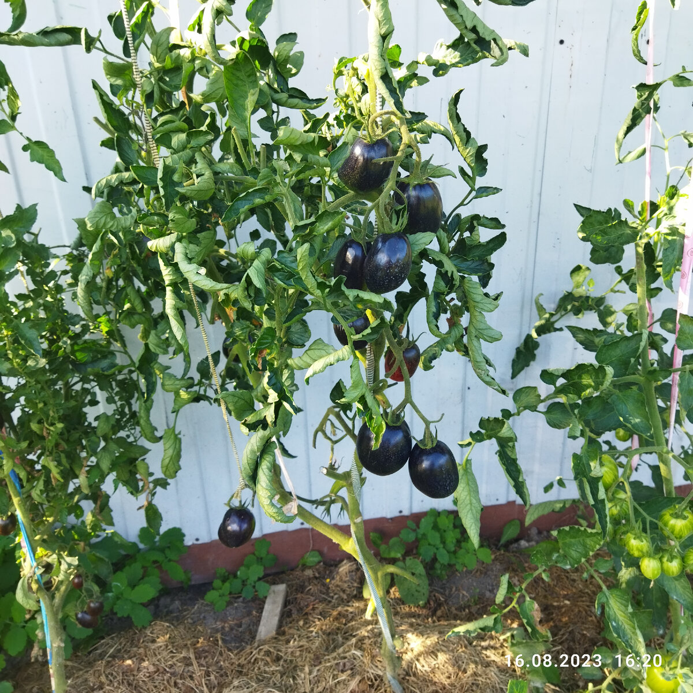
Prompt: Distance, the surface at column 651, row 235 to the cluster of black tomatoes at pixel column 378, row 278?
Response: 49.4cm

Prompt: Along the viewing direction, how far away is the green leaf at pixel column 480, row 329?
Response: 94.1cm

Prompt: What's the z-distance of the cluster of black tomatoes at pixel column 378, row 278 from the camera?
Response: 86.4cm

Prompt: How far is the ripe dark tomato at pixel column 387, row 263 from me, looking through this camera?
Response: 85.8cm

Prompt: How far does the surface at column 40, row 58 lie from the point of view of this shot?
Response: 136.3cm

Prompt: Distance of the surface at column 675, row 522 from the lens?
Response: 107.7cm

Prompt: Give me the range from the camera to the surface at column 380, row 42.
Response: 75.7cm

